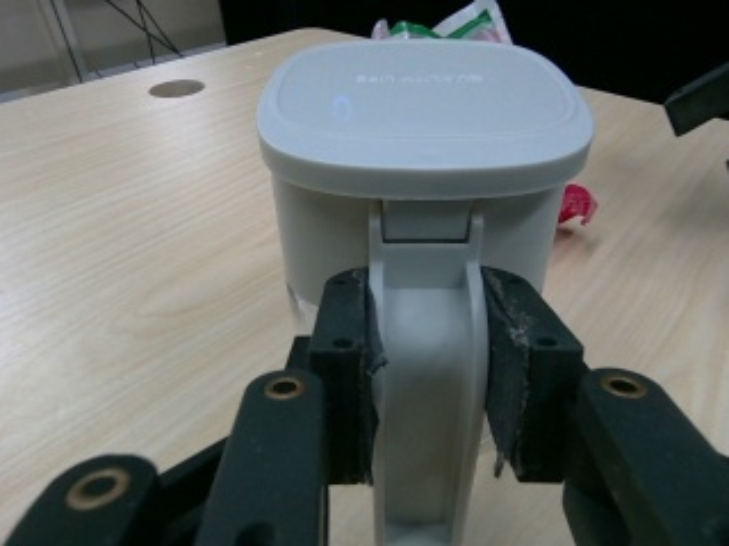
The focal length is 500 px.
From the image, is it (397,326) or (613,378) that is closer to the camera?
(613,378)

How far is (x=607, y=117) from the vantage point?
39.0 centimetres

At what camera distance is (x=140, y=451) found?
17.4cm

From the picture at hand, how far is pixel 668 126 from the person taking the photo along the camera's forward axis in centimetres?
37.6

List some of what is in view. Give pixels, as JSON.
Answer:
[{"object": "pale grey lid", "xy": [424, 108]}]

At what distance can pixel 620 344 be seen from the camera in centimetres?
20.6

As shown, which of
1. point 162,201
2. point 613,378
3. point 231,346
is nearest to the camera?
point 613,378

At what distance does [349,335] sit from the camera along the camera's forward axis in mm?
78

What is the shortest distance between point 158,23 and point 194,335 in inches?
66.76

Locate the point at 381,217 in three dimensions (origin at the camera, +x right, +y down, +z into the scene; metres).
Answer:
(0.003, -0.010, 0.092)

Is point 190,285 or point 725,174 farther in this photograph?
point 725,174

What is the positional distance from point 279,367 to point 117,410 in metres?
0.06

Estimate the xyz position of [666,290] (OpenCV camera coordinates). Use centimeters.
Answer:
(14.6, 0.8, 23.2)

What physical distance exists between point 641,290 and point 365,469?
0.674ft

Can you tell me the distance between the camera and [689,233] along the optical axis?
26.8cm

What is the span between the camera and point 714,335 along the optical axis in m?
0.21

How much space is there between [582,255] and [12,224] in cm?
31.7

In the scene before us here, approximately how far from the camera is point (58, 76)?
1496 mm
